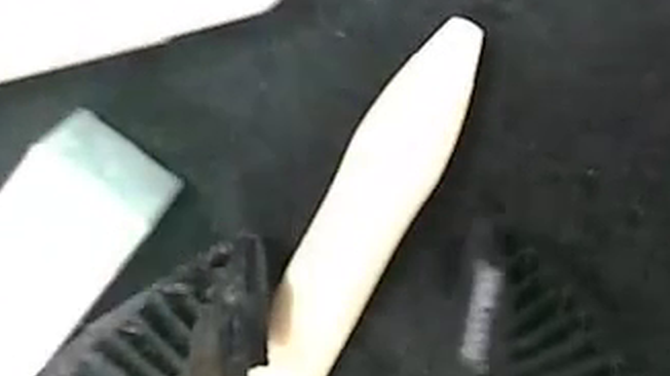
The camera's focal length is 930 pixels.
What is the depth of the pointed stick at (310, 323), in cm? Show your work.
True size ≈ 1.1 cm
Opposite edges: (274, 305), (346, 341)
Apparent size = √((346 − 274)² + (341 − 305)²) = 80 px
Distance from the camera = focal length × true size ÷ apparent size = 930 × 1.1 ÷ 80 = 12.8 cm
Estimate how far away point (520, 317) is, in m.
0.11
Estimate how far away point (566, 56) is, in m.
0.12
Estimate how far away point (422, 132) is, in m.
0.12
